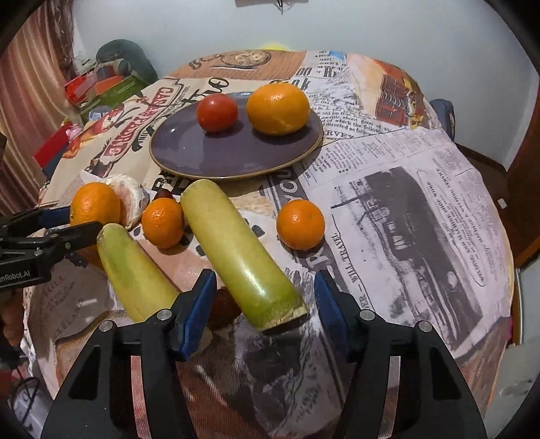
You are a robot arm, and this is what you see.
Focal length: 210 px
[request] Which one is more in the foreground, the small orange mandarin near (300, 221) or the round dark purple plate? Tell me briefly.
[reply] the small orange mandarin
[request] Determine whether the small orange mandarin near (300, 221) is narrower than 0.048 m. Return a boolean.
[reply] True
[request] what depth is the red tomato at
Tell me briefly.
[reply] 0.20 m.
